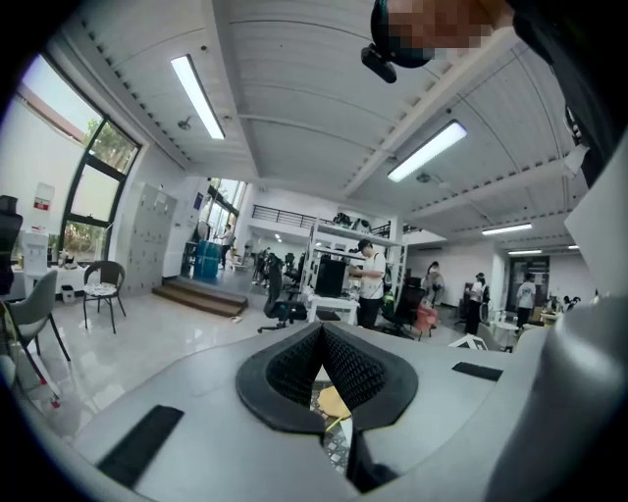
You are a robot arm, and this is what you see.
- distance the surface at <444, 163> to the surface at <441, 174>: 0.9 ft.
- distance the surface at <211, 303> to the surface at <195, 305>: 0.9 ft.
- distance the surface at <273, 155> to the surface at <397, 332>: 13.2 ft.
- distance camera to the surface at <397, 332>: 8.0 ft.
